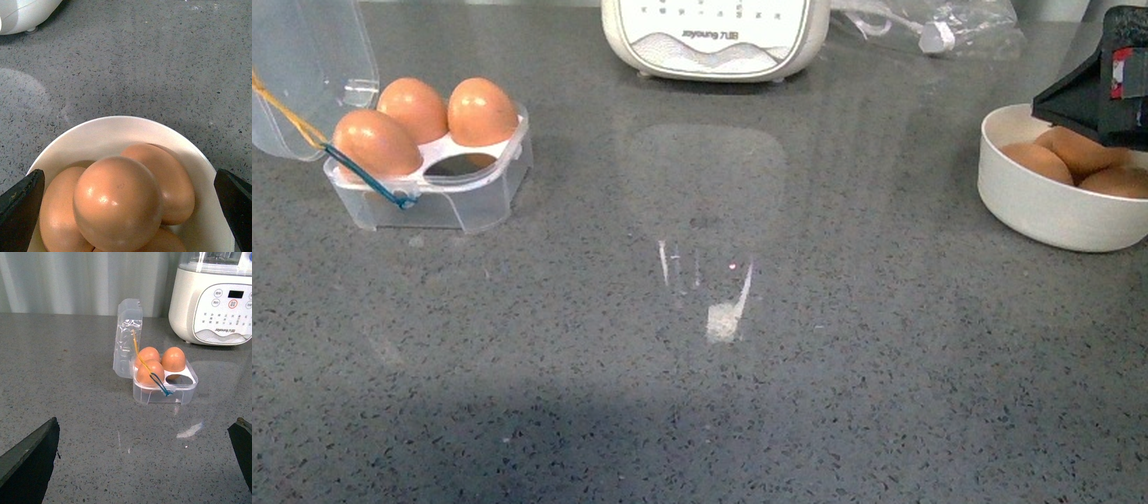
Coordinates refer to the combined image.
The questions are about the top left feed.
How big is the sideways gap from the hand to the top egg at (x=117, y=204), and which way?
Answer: left: 0.2 inches
